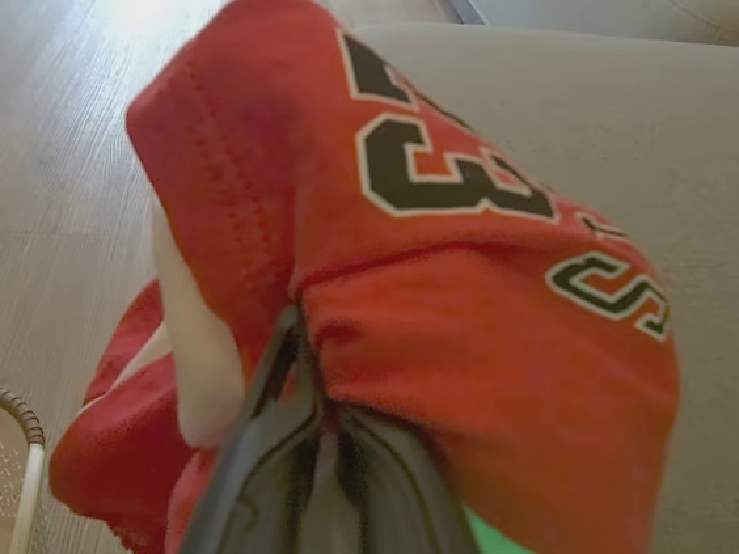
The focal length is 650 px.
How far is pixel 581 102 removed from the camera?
0.413 m

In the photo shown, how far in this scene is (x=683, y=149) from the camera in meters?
0.375

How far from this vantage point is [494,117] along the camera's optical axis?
1.297 feet

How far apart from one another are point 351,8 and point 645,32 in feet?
2.796

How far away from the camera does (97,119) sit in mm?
978

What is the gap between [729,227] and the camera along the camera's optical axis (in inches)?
12.78

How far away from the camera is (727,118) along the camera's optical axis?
1.350 ft

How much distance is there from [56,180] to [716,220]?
80.1 cm

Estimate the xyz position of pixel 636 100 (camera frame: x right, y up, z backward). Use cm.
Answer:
(17.1, 11.4, -42.0)

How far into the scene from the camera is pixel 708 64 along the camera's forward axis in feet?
1.589

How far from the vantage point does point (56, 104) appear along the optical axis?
0.997 metres

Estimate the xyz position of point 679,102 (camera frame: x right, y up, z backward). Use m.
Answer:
(0.200, 0.113, -0.425)

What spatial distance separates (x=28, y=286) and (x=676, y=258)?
2.172ft

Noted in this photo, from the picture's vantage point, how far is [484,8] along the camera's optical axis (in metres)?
1.225

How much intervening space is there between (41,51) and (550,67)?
3.356ft

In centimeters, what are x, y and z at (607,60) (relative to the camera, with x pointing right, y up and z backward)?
(17.3, 15.8, -47.3)

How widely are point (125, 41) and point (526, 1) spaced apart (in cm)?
74.8
